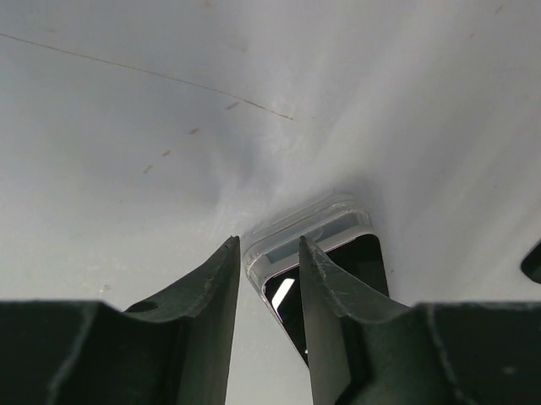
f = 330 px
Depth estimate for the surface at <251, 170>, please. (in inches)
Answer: About 6.1 in
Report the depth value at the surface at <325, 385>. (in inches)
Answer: About 3.2 in
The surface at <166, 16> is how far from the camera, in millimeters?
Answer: About 115 mm
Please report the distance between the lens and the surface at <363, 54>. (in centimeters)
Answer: About 14.1 cm
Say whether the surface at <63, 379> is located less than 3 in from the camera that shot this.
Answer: Yes
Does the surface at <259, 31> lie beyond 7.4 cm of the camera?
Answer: Yes
